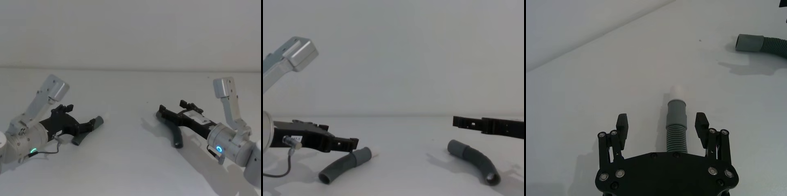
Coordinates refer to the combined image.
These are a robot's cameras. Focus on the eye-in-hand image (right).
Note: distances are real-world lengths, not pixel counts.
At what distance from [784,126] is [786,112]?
28 millimetres

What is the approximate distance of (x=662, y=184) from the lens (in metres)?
0.097

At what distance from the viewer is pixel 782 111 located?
0.242 meters

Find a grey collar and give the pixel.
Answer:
(676, 112)

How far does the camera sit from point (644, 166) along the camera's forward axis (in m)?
0.109

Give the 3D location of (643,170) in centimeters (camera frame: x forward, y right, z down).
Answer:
(10.7, -0.8, 4.8)

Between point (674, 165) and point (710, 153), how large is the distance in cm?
3.7

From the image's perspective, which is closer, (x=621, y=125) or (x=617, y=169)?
(x=617, y=169)

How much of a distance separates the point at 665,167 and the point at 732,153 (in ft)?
0.446

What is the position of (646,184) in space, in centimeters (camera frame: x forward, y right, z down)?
(9.7, -0.6, 5.2)

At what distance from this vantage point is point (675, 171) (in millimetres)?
105

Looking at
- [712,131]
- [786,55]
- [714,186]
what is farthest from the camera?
[786,55]

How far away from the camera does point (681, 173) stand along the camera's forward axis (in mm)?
104

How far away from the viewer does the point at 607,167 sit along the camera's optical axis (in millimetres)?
110

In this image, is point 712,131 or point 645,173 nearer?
point 645,173

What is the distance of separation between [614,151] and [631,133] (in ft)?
0.332

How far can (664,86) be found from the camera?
0.915 feet

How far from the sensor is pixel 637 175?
103 millimetres
